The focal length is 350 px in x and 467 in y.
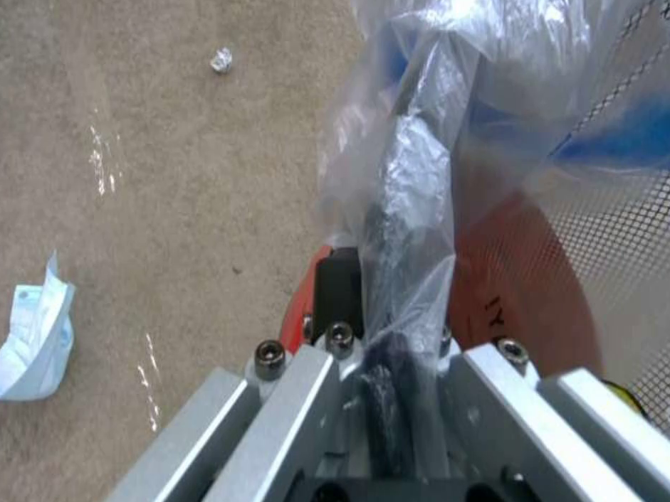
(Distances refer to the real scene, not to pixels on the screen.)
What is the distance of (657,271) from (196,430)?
8.79 inches

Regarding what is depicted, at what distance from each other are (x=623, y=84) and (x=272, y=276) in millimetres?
396

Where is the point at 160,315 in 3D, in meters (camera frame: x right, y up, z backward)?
(-0.214, -0.060, -0.426)

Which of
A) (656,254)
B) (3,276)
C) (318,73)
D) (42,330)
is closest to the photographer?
(656,254)

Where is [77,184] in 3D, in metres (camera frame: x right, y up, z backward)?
(-0.327, 0.064, -0.438)

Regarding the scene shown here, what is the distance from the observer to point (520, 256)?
0.727ft

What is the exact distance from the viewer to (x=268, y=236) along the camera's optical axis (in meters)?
0.493

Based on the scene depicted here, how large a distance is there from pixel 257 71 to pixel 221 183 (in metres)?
0.166

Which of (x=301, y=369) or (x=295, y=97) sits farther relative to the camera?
(x=295, y=97)

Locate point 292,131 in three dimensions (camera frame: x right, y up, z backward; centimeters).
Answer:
(-6.6, 14.1, -55.1)

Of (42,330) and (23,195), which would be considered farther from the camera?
(23,195)

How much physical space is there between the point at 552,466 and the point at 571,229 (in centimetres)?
18.0

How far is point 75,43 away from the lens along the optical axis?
48.7 cm

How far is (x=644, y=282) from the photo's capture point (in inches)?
7.17

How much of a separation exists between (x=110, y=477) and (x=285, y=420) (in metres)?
0.411

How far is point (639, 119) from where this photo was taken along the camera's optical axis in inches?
6.48

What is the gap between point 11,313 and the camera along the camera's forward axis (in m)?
0.381

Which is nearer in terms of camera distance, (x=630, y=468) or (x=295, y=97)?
(x=630, y=468)

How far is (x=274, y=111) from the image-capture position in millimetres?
551

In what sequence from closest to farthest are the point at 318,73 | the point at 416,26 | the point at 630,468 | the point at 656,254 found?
the point at 630,468 → the point at 416,26 → the point at 656,254 → the point at 318,73

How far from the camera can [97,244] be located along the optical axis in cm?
42.7

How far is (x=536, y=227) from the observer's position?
0.214m
